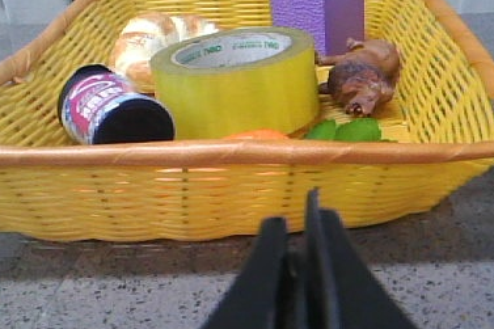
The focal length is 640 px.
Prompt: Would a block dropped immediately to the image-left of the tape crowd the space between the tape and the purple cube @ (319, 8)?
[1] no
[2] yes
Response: 1

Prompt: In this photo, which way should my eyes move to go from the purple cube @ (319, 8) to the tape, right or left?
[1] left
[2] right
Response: 1

